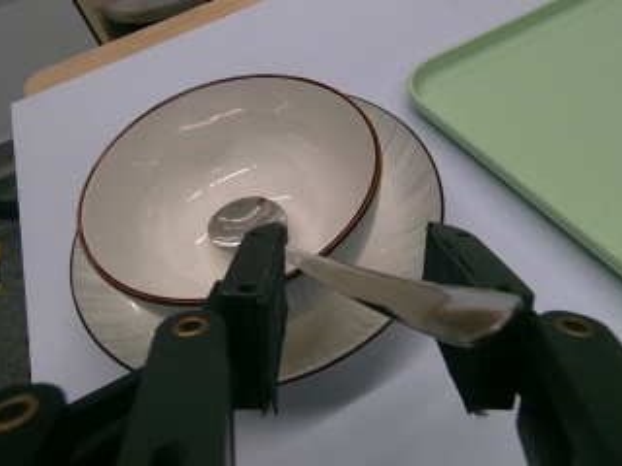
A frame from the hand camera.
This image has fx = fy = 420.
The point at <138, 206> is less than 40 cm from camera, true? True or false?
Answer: True
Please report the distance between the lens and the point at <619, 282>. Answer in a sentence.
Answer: I'd estimate 18.2 cm.
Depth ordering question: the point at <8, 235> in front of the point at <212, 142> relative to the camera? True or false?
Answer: False
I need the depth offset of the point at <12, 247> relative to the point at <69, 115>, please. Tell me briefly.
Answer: Looks like 75.8 cm.
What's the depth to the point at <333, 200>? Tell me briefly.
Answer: 19.3 cm or so.
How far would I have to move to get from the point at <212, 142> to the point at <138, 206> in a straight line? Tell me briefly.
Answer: About 4.5 cm.
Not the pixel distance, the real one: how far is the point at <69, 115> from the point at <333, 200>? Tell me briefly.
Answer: roughly 25.5 cm
